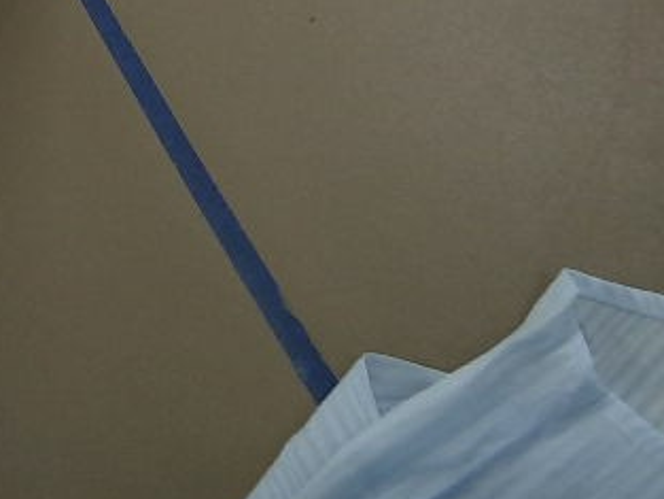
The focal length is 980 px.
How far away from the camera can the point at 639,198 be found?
326mm

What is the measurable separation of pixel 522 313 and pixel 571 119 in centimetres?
7.3

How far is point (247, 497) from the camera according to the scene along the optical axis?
0.321 meters

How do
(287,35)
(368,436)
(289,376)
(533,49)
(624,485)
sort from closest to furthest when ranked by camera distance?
(624,485)
(368,436)
(289,376)
(533,49)
(287,35)

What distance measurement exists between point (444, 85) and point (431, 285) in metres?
0.079

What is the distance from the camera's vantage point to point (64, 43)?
0.429 meters

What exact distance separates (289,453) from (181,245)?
0.093 meters

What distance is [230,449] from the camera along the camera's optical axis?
332 millimetres

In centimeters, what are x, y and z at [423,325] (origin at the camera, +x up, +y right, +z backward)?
(-2.5, 3.0, -33.0)

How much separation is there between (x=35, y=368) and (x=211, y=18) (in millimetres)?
161

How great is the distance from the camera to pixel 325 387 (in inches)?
13.05

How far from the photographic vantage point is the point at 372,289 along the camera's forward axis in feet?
1.116

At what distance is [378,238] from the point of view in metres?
0.347

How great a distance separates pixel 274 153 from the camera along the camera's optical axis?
37.4 cm

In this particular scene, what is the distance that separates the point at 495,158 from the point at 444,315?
0.197ft

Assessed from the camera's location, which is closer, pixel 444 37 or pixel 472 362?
pixel 472 362

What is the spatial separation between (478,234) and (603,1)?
0.339ft

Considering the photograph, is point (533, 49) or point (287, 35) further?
point (287, 35)

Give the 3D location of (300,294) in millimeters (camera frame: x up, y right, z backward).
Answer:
(-15, -11, -348)

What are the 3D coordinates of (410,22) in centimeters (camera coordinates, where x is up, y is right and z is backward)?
(8.9, 3.1, -38.1)

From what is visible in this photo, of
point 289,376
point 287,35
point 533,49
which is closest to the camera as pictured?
point 289,376

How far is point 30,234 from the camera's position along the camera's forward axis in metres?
0.392

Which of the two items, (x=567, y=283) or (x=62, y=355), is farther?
(x=62, y=355)
